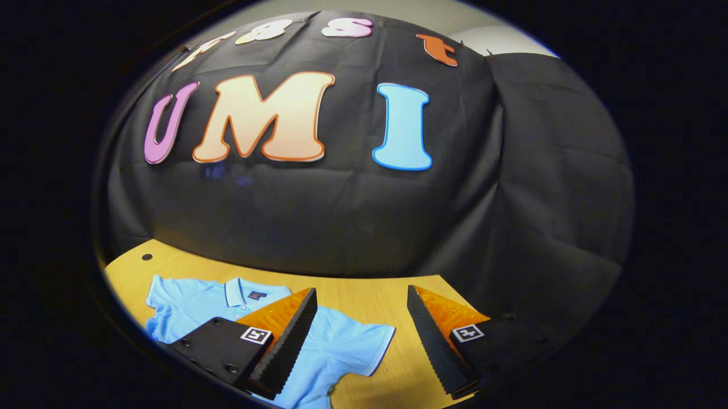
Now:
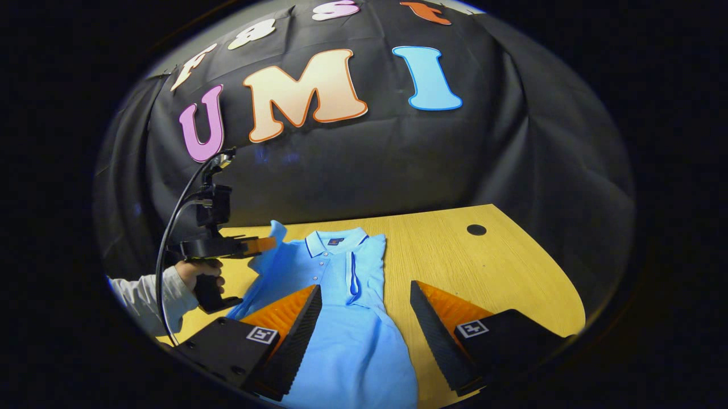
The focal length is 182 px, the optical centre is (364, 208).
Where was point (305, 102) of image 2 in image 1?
[259, 129]
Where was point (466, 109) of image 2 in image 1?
[433, 172]
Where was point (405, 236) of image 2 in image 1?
[336, 302]
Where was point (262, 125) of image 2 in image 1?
[209, 143]
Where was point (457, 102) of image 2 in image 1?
[426, 162]
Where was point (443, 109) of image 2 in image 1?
[408, 170]
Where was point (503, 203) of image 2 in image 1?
[449, 275]
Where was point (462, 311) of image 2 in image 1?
on the gripper
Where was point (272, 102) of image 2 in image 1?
[228, 119]
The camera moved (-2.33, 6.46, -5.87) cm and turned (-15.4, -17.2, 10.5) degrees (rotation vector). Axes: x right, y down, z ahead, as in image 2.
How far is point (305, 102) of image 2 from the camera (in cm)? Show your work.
Same point in image 1: (259, 129)
Lens distortion: too large to triangulate
Depth ≈ 39.1 cm
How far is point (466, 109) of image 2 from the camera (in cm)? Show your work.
Same point in image 1: (433, 172)
Lens distortion: too large to triangulate
Depth ≈ 40.5 cm
